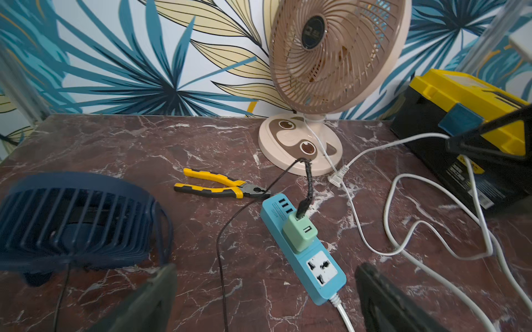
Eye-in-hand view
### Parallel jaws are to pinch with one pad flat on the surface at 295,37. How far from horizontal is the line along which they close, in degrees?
1

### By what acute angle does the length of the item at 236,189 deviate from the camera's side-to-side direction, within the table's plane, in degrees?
6

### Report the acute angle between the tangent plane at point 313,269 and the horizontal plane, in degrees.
1

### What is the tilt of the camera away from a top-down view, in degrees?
45

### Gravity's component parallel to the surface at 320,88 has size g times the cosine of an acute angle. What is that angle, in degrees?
27

